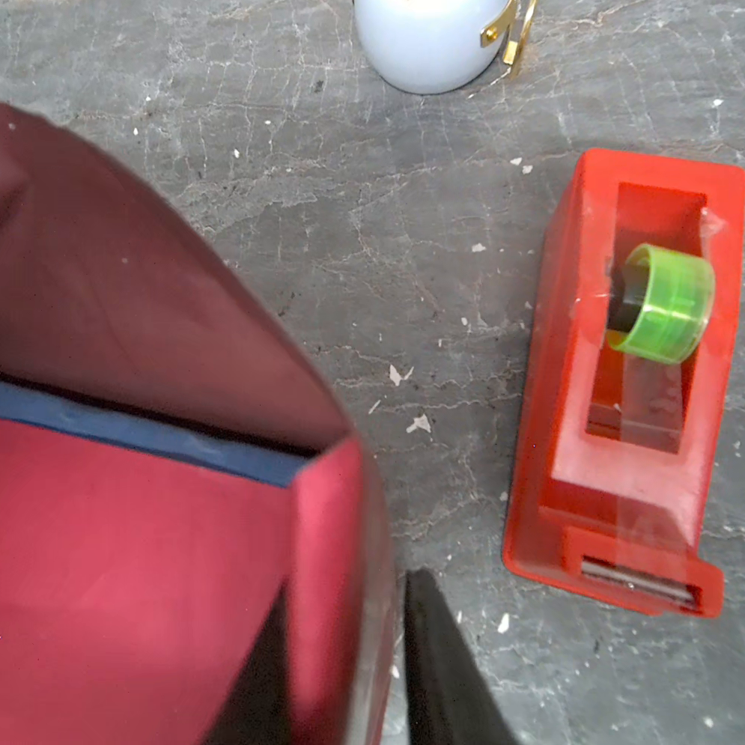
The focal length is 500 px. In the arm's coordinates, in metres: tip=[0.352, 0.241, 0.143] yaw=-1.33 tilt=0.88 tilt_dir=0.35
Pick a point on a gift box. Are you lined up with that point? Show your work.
Gift box: at (110, 421)
Where the gripper would land, going straight down: (357, 592)
Gap right in the picture ≈ -0.061 m
Gap up in the picture ≈ 0.033 m
Picture right, in the arm's axes = (cos(yaw), sin(yaw)) = (cos(-1.33), sin(-1.33)) = (0.238, -0.971)
Picture up, in the arm's axes = (-sin(yaw), cos(yaw)) = (0.971, 0.238)
Move = gap right × picture right + gap up × picture up = -0.061 × (0.238, -0.971) + 0.033 × (0.971, 0.238) = (0.018, 0.067) m
Target = tip + move = (0.352, 0.241) + (0.018, 0.067) = (0.370, 0.308) m
Length of the move = √(0.018² + 0.067²) = 0.069 m
Lined up (within 0.02 m)? 0.069 ≥ 0.02, so no
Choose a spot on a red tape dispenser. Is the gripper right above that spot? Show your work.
Red tape dispenser: at (638, 384)
Where the gripper would land, going straight down: (357, 592)
Gap right in the picture ≈ 0.085 m
Gap up in the picture ≈ 0.051 m
Picture right, in the arm's axes = (cos(yaw), sin(yaw)) = (cos(-1.33), sin(-1.33)) = (0.238, -0.971)
Picture up, in the arm's axes = (-sin(yaw), cos(yaw)) = (0.971, 0.238)
Move = gap right × picture right + gap up × picture up = 0.085 × (0.238, -0.971) + 0.051 × (0.971, 0.238) = (0.070, -0.070) m
Target = tip + move = (0.352, 0.241) + (0.070, -0.070) = (0.422, 0.171) m
Length of the move = √(0.070² + (-0.070)²) = 0.099 m
Lined up (within 0.02 m)? 0.099 ≥ 0.02, so no
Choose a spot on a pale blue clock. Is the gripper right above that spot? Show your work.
Pale blue clock: at (432, 2)
Where the gripper would land, going straight down: (357, 592)
Gap right in the picture ≈ 0.030 m
Gap up in the picture ≈ 0.246 m
Picture right, in the arm's axes = (cos(yaw), sin(yaw)) = (cos(-1.33), sin(-1.33)) = (0.238, -0.971)
Picture up, in the arm's axes = (-sin(yaw), cos(yaw)) = (0.971, 0.238)
Move = gap right × picture right + gap up × picture up = 0.030 × (0.238, -0.971) + 0.246 × (0.971, 0.238) = (0.246, 0.029) m
Target = tip + move = (0.352, 0.241) + (0.246, 0.029) = (0.598, 0.270) m
Length of the move = √(0.246² + 0.029²) = 0.248 m
Lined up (within 0.02 m)? 0.248 ≥ 0.02, so no
